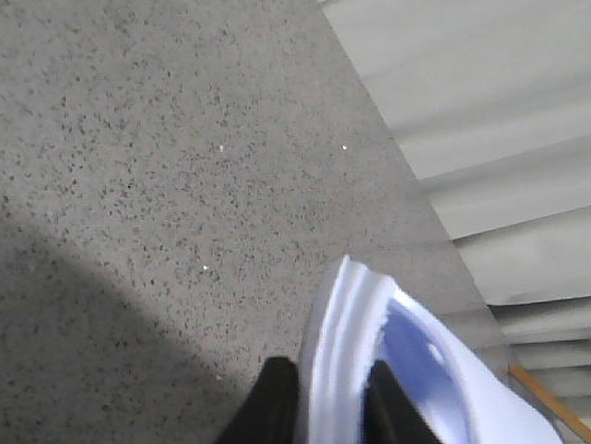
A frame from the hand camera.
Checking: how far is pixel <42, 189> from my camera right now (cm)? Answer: 27.1 centimeters.
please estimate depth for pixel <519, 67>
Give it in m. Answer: 0.612 meters.
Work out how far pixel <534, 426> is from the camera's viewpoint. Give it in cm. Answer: 15.0 centimeters.
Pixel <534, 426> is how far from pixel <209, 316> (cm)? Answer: 22.6 centimeters.
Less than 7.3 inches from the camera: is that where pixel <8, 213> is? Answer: No.
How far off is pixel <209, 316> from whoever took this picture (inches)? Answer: 13.8 inches.
